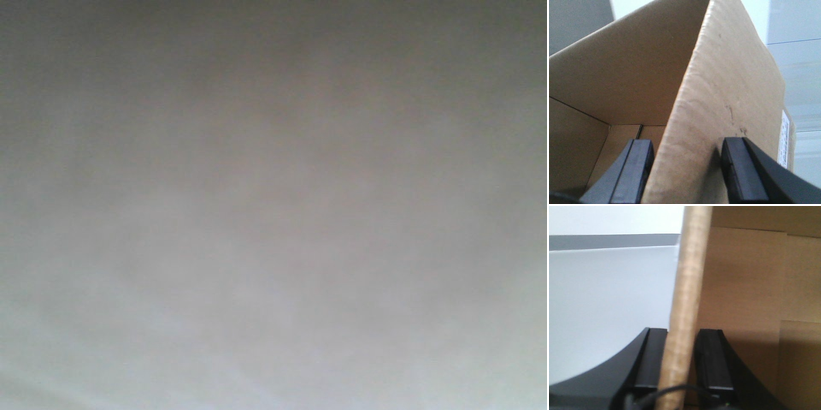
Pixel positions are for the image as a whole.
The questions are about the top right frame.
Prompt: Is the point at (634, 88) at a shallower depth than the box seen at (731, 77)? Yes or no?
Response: no

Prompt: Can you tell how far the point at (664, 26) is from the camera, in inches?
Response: around 6.5 in

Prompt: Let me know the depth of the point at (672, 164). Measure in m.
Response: around 0.086 m

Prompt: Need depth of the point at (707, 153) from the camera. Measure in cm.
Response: around 10.5 cm

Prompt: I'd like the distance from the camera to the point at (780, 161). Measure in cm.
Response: around 20.5 cm

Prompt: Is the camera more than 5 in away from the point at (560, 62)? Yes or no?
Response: yes

